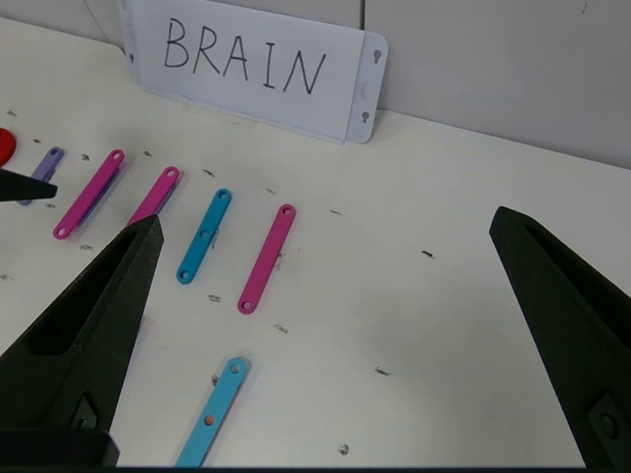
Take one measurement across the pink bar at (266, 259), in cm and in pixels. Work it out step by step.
Physical size ≈ 12.9 cm
Endpoints: (243, 313), (290, 205)
Apparent size = √((290 - 243)² + (313 - 205)²) = 118 px
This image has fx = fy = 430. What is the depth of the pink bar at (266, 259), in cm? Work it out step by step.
Distance from the camera = focal length · physical size / apparent size = 430 · 12.9 / 118 = 47.0 cm
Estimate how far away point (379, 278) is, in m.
0.432
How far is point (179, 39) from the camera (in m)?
0.521
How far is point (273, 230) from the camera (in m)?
0.462
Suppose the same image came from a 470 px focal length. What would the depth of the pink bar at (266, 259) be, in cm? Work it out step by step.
Distance from the camera = focal length · physical size / apparent size = 470 · 12.9 / 118 = 51.4 cm
